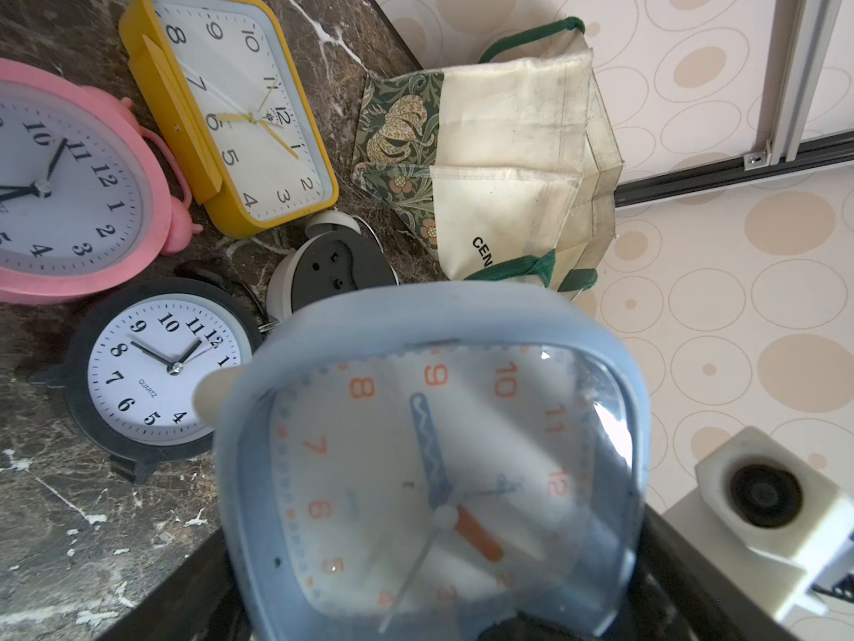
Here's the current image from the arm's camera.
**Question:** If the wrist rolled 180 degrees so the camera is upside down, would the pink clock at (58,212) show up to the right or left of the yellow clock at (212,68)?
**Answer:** right

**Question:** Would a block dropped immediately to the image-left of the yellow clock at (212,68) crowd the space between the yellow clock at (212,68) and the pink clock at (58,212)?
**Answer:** yes

